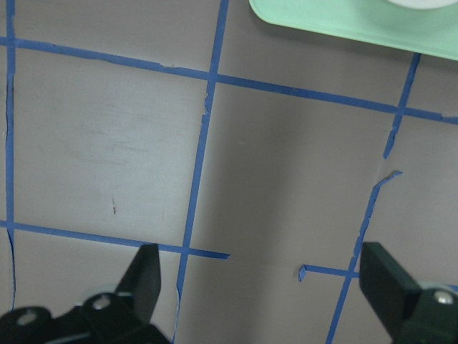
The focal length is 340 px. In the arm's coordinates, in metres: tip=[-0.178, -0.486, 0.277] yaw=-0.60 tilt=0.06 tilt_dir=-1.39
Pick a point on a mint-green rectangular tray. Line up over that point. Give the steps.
Mint-green rectangular tray: pixel (379, 21)
Where the gripper would land: (239, 147)
Error right in the image ≈ 0.163 m
Error up in the image ≈ 0.144 m
Image right, in the arm's axes = (cos(yaw), sin(yaw)) = (cos(-0.60), sin(-0.60)) = (0.825, -0.565)
Image up, in the arm's axes = (-sin(yaw), cos(yaw)) = (0.565, 0.825)
Move = error right × image right + error up × image up = 0.163 × (0.825, -0.565) + 0.144 × (0.565, 0.825) = (0.216, 0.027) m
New position = tip + move = (-0.178, -0.486) + (0.216, 0.027) = (0.038, -0.459) m
Distance to move = √(0.216² + 0.027²) = 0.218 m
Lined up already (within 0.02 m)? 0.218 ≥ 0.02, so no
